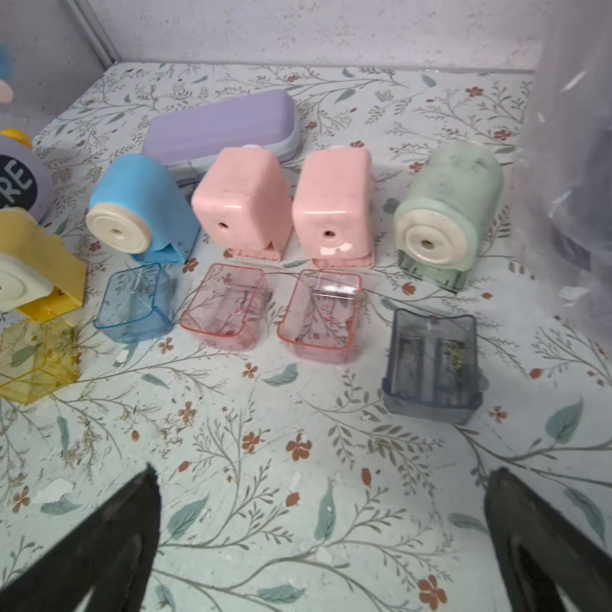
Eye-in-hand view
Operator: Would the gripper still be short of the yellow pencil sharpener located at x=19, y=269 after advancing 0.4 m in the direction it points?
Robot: No
